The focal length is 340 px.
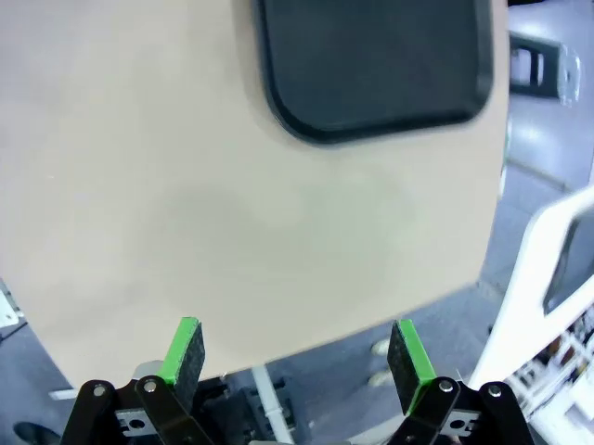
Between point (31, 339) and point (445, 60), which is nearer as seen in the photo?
point (445, 60)

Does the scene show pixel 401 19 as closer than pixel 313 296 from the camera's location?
Yes

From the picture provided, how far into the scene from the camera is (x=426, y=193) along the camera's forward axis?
364 millimetres

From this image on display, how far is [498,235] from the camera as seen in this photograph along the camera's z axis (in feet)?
6.181

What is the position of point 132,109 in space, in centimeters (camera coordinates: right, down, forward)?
(-12.7, -9.3, 22.3)

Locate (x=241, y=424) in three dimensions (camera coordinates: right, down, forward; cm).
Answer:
(-34.7, 118.0, 179.4)

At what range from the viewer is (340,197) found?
324mm

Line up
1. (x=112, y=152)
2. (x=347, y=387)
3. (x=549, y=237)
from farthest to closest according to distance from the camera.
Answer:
(x=347, y=387) → (x=549, y=237) → (x=112, y=152)

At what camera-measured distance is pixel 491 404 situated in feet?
0.251

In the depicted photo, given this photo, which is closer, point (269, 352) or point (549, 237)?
point (269, 352)

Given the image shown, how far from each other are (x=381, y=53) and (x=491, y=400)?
284 millimetres

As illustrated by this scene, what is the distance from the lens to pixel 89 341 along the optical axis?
293 mm

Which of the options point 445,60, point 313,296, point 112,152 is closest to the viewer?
point 112,152

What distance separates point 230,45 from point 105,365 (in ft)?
1.144

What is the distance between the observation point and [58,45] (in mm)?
176

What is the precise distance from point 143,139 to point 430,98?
27.2 cm

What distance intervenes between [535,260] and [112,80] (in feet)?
2.453

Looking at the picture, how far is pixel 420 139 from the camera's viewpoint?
330 millimetres

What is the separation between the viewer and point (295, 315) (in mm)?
372

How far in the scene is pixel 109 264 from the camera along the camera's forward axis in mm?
269

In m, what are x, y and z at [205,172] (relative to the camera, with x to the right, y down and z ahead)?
(-0.077, -0.048, 0.267)

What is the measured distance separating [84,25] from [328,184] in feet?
0.836

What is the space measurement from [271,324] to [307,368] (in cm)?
155.3
